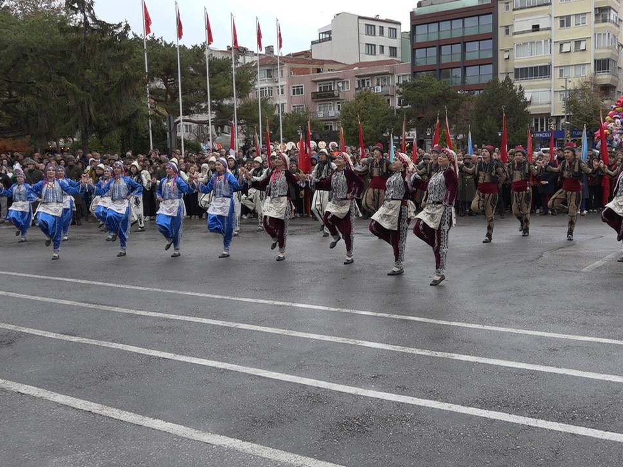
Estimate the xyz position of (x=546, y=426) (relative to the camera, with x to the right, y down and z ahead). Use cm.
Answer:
(156, 128, 484)

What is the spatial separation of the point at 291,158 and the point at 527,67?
178ft

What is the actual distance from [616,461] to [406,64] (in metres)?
77.0

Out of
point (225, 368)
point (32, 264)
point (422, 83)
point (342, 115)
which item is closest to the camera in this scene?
point (225, 368)

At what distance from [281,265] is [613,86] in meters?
59.1

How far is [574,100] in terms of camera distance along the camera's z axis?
5511 cm

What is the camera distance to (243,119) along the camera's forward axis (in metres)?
55.9

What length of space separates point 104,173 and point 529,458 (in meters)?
13.1

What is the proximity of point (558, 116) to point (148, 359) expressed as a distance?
204 ft

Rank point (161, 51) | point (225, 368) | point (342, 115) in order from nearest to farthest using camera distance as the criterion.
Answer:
1. point (225, 368)
2. point (161, 51)
3. point (342, 115)

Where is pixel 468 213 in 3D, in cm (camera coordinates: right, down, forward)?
(477, -60, 2216)

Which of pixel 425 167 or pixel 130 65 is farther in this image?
pixel 130 65

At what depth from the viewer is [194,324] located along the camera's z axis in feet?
27.2

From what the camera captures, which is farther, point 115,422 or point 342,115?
point 342,115

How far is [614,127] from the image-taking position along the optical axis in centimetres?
2940

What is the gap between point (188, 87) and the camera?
170 ft

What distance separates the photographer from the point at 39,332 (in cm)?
817

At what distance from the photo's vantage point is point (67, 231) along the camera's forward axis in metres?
17.9

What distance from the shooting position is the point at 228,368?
21.2 feet

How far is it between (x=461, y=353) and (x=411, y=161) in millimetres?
5493

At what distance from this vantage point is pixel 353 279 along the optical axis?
11.1m

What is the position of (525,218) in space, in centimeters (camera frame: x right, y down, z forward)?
(469, -32, 1594)

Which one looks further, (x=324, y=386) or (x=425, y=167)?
(x=425, y=167)
